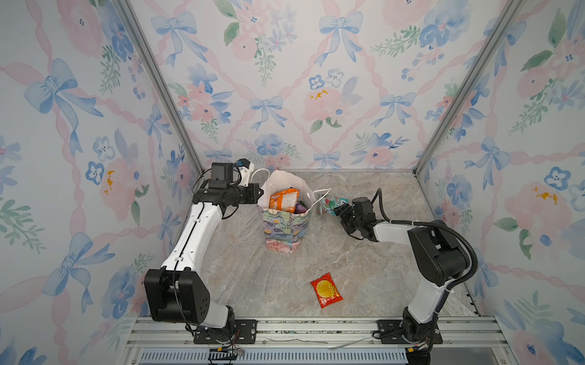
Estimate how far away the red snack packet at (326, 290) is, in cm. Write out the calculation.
True size ≈ 8.4 cm
Opposite edges: (316, 295), (336, 285)
Apparent size = √((336 - 316)² + (295 - 285)²) = 22 px
Focal length ≈ 230 px
Distance = focal length · true size / apparent size = 230 · 8.4 / 22 = 87.8 cm
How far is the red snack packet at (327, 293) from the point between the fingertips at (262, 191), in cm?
43.6
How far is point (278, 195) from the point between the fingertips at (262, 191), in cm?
9.3
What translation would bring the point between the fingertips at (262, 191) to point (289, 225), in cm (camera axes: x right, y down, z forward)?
9.8, 11.9, -3.1
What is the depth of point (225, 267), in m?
0.897
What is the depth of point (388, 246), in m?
0.960
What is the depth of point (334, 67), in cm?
87.2
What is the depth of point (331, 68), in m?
0.878
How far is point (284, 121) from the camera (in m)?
1.048
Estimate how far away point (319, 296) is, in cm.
82.2
